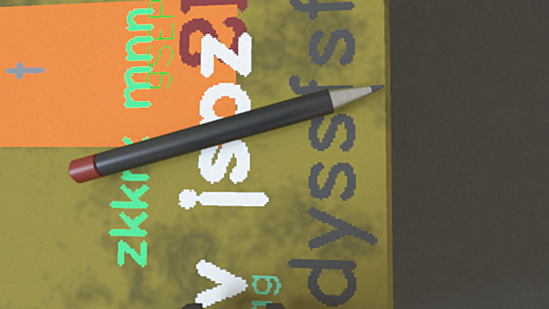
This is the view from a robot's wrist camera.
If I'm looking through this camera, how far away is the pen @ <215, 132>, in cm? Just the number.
10.6

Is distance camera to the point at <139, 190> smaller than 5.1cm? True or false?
false

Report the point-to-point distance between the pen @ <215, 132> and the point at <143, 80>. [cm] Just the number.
3.3

